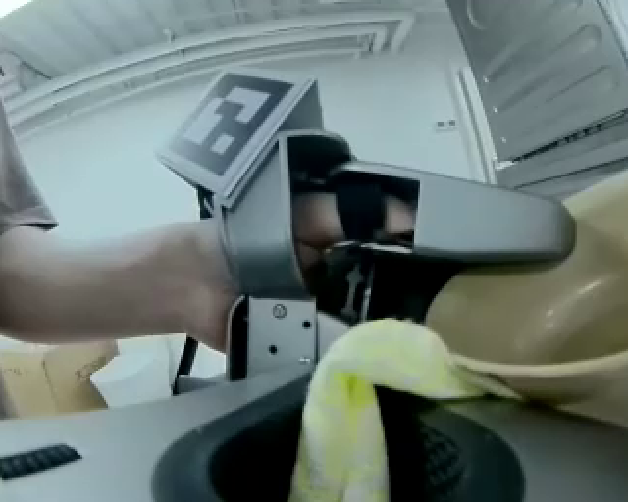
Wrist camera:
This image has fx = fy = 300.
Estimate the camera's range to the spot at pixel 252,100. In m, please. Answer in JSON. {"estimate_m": 0.116}
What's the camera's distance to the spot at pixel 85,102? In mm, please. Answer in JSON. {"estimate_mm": 2076}
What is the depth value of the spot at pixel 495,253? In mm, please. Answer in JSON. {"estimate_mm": 97}
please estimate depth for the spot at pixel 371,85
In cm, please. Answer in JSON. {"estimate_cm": 213.1}
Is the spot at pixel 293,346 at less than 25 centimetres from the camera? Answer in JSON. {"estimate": true}
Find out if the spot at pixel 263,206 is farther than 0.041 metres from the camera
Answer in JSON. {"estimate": true}
